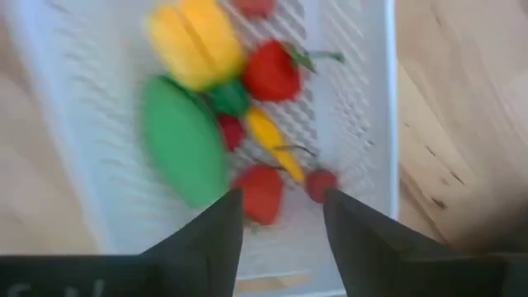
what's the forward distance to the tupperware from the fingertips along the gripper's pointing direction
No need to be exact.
104 mm
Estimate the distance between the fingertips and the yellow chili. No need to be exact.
94 mm
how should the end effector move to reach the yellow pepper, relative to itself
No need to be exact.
47 mm to the left; 61 mm up; 64 mm forward
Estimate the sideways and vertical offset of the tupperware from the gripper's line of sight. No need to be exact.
64 mm to the right; 23 mm up
